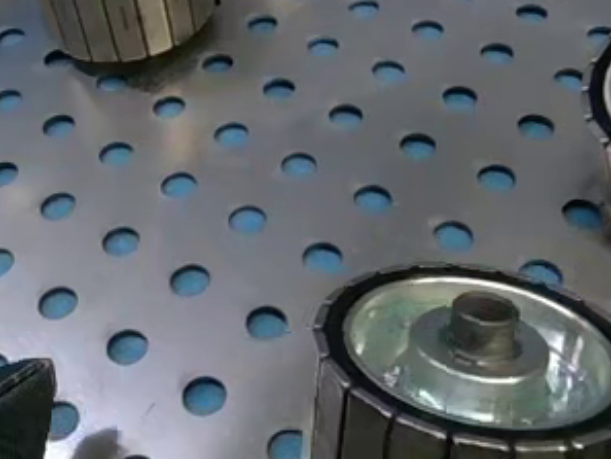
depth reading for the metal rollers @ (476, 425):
7.9 cm.
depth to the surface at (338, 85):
15.9 cm.
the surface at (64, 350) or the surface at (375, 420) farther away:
The surface at (64, 350).
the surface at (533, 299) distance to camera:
9.6 cm.
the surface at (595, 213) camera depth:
13.7 cm.
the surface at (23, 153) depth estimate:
14.9 cm.
